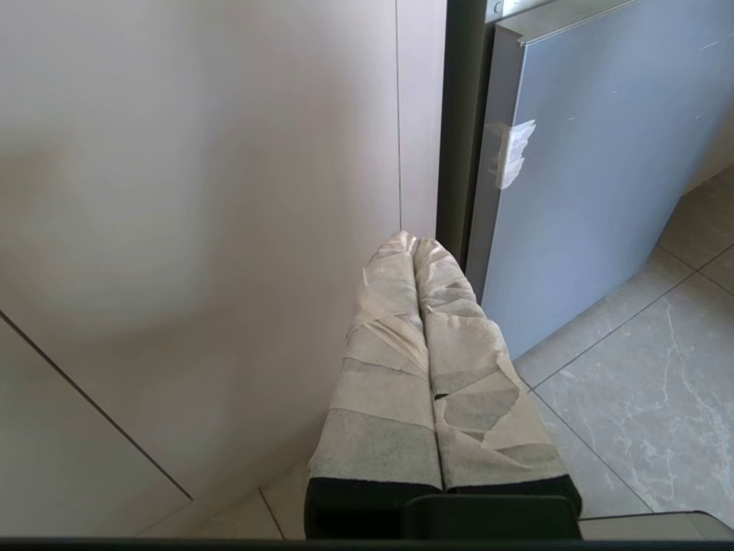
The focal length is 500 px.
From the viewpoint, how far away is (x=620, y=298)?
1.251m

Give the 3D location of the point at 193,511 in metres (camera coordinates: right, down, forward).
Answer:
(-0.314, 0.423, 0.901)

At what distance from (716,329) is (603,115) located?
0.777 m

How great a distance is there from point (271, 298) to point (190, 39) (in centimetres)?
33.8

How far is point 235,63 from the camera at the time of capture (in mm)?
442

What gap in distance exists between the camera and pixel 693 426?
1.048 meters

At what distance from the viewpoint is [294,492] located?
3.227 feet

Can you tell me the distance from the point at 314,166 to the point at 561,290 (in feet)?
2.162

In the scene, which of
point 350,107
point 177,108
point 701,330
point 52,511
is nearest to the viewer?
point 177,108

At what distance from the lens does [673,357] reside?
1.147 meters

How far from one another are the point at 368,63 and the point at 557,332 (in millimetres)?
884

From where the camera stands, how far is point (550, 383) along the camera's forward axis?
3.682 feet

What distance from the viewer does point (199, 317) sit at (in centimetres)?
61.0

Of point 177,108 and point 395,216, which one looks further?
point 395,216

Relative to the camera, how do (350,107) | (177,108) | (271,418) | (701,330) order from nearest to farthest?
(177,108) → (350,107) → (271,418) → (701,330)

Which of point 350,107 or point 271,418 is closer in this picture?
point 350,107

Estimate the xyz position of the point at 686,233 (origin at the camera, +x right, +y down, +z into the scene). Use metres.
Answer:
(0.864, -0.113, 1.368)

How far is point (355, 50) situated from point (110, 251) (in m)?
0.311

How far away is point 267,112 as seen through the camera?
0.492 meters

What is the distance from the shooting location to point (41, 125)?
0.385 metres

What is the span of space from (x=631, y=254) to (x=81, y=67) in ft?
3.641

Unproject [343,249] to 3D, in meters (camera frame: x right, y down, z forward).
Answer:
(-0.034, -0.036, 0.689)

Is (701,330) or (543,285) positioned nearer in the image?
(543,285)
